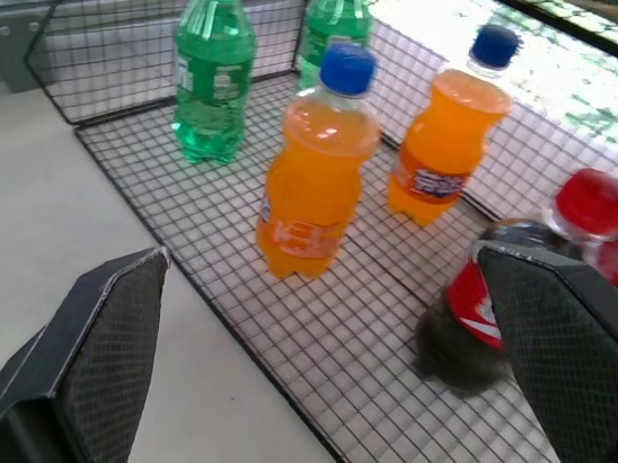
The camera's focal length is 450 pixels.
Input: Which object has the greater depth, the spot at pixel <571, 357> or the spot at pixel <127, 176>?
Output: spot at pixel <127, 176>
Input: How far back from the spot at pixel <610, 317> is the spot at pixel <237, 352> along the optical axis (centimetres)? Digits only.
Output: 21.2
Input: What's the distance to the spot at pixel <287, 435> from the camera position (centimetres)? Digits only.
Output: 25.2
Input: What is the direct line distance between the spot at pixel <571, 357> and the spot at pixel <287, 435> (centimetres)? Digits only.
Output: 21.0
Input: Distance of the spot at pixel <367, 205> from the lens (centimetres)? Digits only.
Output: 39.9
